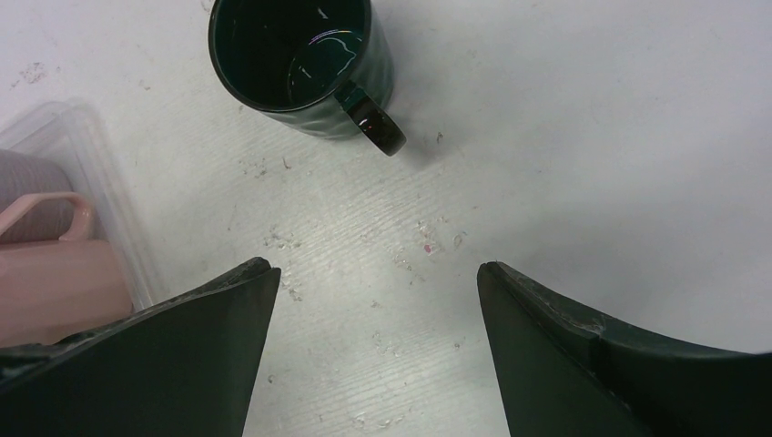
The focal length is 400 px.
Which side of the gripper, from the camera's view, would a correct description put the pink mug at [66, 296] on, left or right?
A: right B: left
B

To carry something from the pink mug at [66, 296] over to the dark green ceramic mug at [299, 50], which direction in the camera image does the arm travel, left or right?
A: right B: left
A

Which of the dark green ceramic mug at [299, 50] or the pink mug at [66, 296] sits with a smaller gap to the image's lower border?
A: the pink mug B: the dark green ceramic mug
A

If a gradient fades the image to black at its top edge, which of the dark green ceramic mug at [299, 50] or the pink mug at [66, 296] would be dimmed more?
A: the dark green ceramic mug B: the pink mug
A

